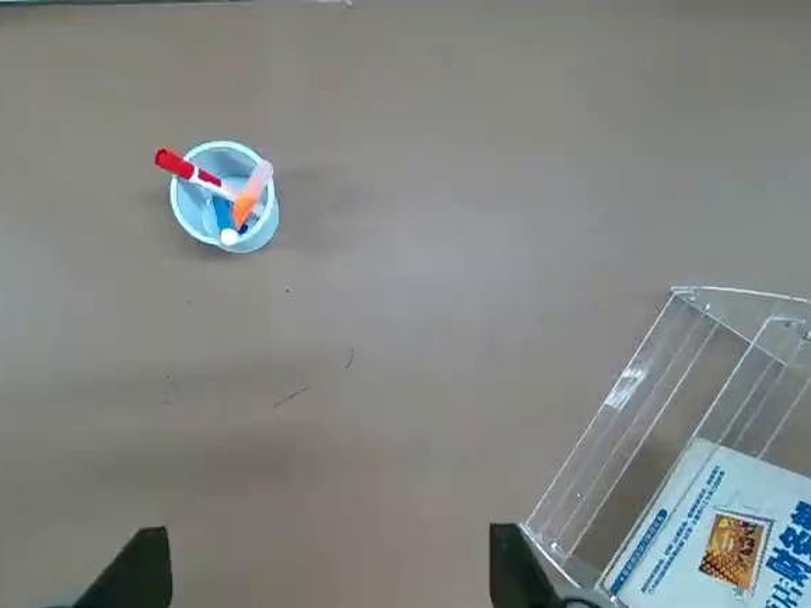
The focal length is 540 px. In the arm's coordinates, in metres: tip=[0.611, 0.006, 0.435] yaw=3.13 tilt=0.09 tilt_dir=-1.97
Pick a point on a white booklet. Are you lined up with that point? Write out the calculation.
White booklet: at (719, 552)
Spot straight below the gripper: (345, 375)
Offset right in the picture: about 0.308 m
Offset up in the picture: about -0.133 m
Picture right, in the arm's axes = (cos(yaw), sin(yaw)) = (cos(3.13), sin(3.13)) = (-1.000, 0.012)
Picture up, in the arm's axes = (-sin(yaw), cos(yaw)) = (-0.012, -1.000)
Move = offset right * picture right + offset up * picture up = 0.308 * (-1.000, 0.012) + (-0.133) * (-0.012, -1.000) = (-0.306, 0.137) m
New position = tip + move = (0.611, 0.006) + (-0.306, 0.137) = (0.305, 0.143) m
Length of the move = sqrt((-0.306)^2 + 0.137^2) = 0.335 m
Lined up (within 0.02 m)? 0.335 >= 0.02, so no
